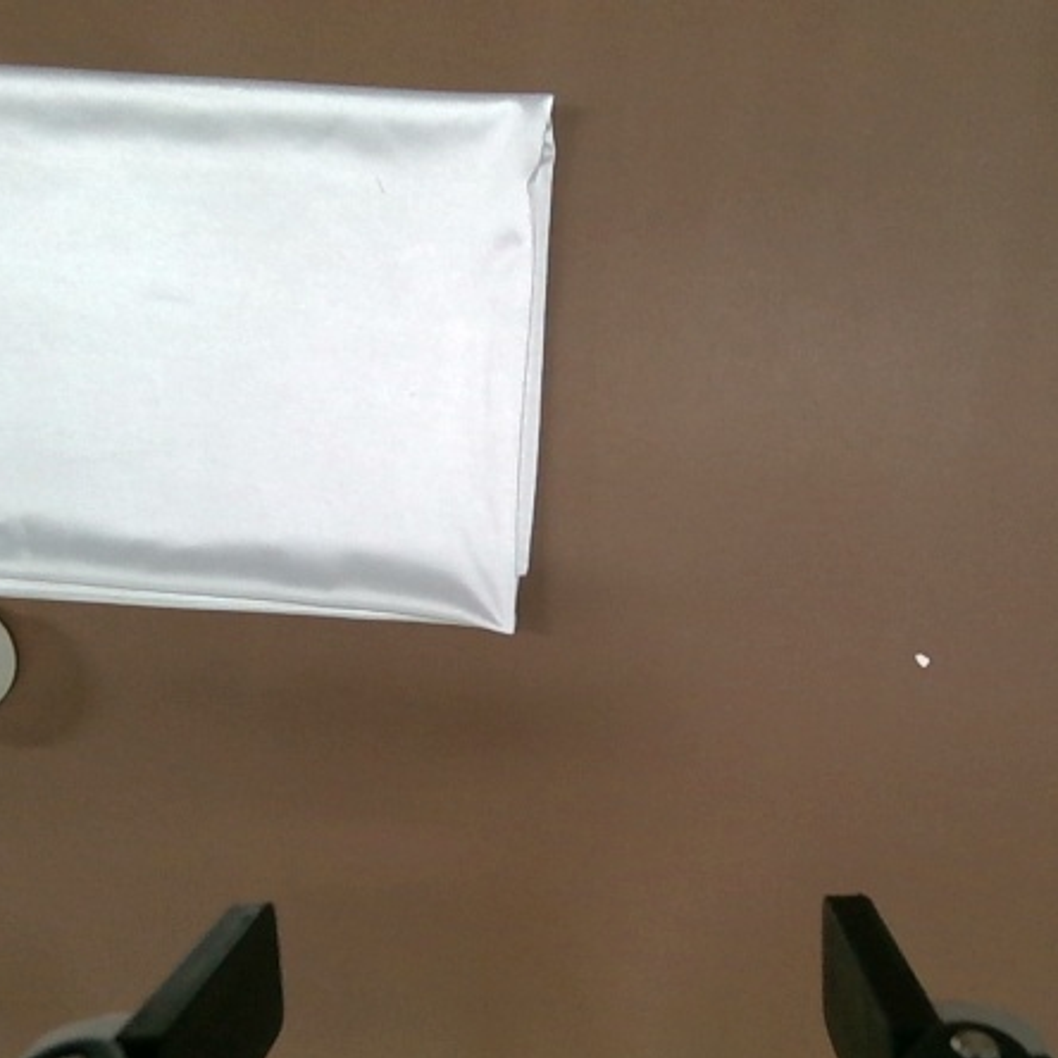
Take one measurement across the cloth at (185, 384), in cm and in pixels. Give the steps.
Real size ≈ 34.6 cm
Edges: (172, 606), (203, 82)
Size in the image = √((203 − 172)² + (606 − 82)²) = 525 px
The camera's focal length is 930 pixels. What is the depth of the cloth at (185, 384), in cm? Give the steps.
Distance from the camera = focal length × real size / size in the image = 930 × 34.6 / 525 = 61.3 cm
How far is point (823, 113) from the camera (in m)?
0.592
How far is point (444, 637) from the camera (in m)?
0.646
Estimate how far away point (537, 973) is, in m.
0.679
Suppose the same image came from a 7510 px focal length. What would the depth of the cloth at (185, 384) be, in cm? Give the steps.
Distance from the camera = focal length × real size / size in the image = 7510 × 34.6 / 525 = 494.9 cm
